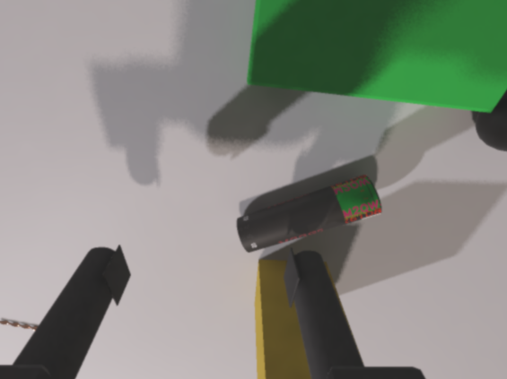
Question: how far is the hand from the block seen at (390,40) at the finger tips
Give it in cm. Number only.
Answer: 10.4

Question: Work out how far left or right the drill bit is from the claw. Give it in cm. Number only. Use signs: + is right.
Answer: -18.9

Question: Tell me the sideways offset of the battery relative to the end effector. Give it in cm. Number only. Positive means right.
Answer: 4.9

Question: Looking at the fingertips, which is closer: the block seen at (281,344) or the spot at pixel (426,294)?
Answer: block seen at (281,344)

Question: Moving forward 2.5 cm along where it's aimed, does the hand stay short of the drill bit? Reply YES or NO.
Answer: YES

Question: How far is the spot at pixel (213,141) from where the fingertips are? Give it in cm. Number only.
Answer: 5.7

Question: how far ahead along the gripper direction is the battery
Give it in cm. Number only.
Answer: 2.0

